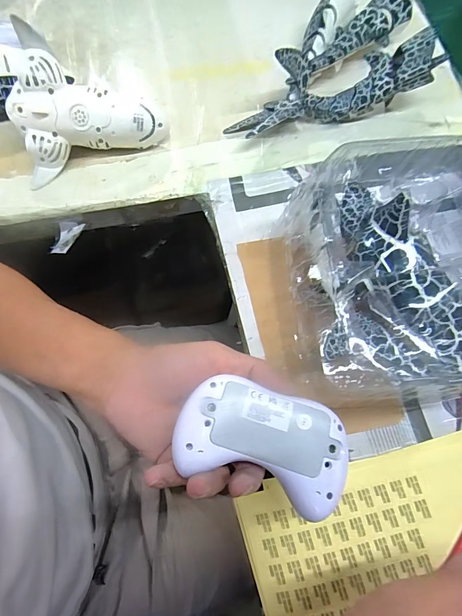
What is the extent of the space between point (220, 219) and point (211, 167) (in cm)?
6.4

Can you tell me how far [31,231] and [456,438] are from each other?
48.8cm

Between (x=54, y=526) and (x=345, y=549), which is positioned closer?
(x=54, y=526)

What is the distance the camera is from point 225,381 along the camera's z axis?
0.757ft

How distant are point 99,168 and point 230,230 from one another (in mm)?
163

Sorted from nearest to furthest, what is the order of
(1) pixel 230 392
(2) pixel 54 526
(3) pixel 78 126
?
(1) pixel 230 392
(2) pixel 54 526
(3) pixel 78 126

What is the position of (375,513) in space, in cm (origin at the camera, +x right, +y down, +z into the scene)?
(11.8, 17.9, 30.1)

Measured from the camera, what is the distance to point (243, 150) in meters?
0.432

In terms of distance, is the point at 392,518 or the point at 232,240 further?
the point at 232,240

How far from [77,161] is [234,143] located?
0.585 ft

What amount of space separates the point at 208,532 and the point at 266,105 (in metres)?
0.543

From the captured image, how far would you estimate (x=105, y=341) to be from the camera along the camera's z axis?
27.2cm

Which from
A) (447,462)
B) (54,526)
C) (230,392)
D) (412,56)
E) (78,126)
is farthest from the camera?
(412,56)

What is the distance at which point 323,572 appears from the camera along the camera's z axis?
0.278m

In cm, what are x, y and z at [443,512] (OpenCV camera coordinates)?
(17.7, 17.9, 31.1)

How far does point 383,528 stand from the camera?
0.979 feet

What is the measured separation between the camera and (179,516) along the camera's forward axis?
1.483ft

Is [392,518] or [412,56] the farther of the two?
[412,56]

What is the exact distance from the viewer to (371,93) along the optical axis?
436mm

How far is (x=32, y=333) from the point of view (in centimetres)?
27.7

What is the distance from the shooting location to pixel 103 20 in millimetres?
495

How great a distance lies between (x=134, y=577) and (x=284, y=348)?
0.331 meters

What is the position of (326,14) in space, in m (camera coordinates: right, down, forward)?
(0.098, -0.324, 0.462)
